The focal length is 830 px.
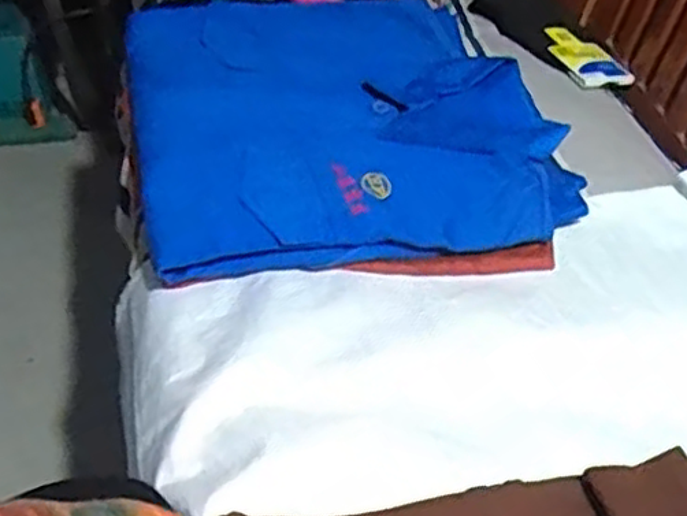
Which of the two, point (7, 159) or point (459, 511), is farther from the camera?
point (7, 159)

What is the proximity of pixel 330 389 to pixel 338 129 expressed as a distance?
26.0 cm

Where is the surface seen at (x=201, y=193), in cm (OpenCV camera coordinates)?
(-10.5, -4.8, 61.8)

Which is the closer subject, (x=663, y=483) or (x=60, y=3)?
(x=663, y=483)

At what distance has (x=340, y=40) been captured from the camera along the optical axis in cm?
80.3

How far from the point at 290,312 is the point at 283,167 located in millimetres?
131

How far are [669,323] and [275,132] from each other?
1.108 feet

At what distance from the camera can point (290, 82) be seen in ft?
2.449

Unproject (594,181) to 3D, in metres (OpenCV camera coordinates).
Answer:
(0.221, -0.068, 0.722)

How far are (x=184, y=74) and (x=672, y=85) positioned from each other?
46.5 centimetres

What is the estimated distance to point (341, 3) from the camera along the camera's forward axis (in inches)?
32.83

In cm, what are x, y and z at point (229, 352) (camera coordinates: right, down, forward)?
(-7.3, 6.0, 53.1)

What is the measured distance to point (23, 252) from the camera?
3.866 feet

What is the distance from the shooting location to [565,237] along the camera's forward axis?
630mm

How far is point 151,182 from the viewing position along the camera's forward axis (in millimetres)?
638

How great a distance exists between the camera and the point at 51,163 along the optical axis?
1306mm

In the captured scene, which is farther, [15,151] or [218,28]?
[15,151]

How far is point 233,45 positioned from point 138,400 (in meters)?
0.385

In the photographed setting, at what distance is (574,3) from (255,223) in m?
0.578

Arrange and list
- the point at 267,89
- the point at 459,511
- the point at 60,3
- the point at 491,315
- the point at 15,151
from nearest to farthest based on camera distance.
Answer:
the point at 459,511
the point at 491,315
the point at 267,89
the point at 60,3
the point at 15,151

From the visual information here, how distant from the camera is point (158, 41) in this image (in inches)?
30.27

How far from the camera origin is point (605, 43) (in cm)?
89.2

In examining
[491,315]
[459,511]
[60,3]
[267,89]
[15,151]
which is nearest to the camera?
[459,511]
